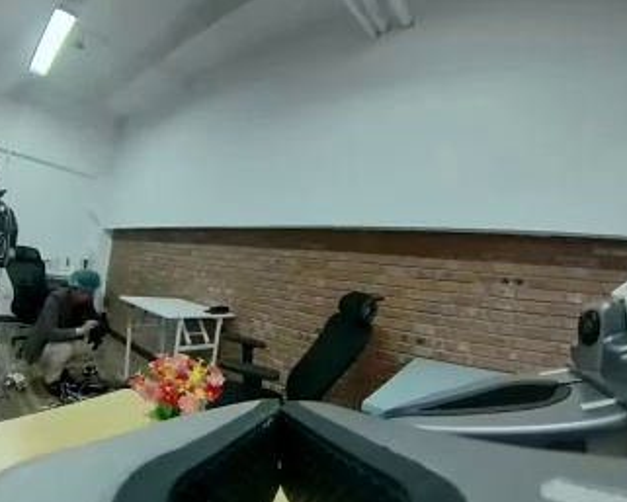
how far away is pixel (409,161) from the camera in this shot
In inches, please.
61.7

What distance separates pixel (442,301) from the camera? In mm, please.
1498

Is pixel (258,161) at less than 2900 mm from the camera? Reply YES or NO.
YES

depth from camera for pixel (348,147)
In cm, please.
176.5

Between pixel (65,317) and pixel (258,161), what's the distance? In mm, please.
1815

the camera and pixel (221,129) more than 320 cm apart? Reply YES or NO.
NO

